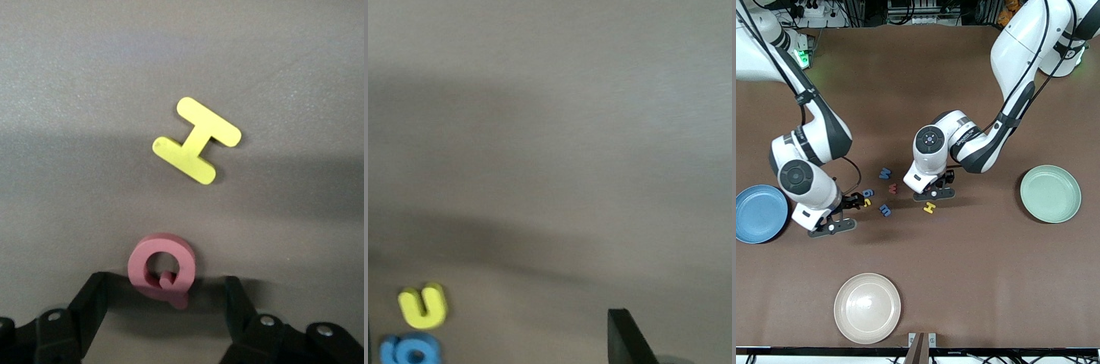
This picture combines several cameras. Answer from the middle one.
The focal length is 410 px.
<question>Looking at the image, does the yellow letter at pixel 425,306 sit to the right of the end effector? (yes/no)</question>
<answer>No.</answer>
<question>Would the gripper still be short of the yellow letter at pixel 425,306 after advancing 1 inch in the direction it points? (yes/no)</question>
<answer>Yes.</answer>
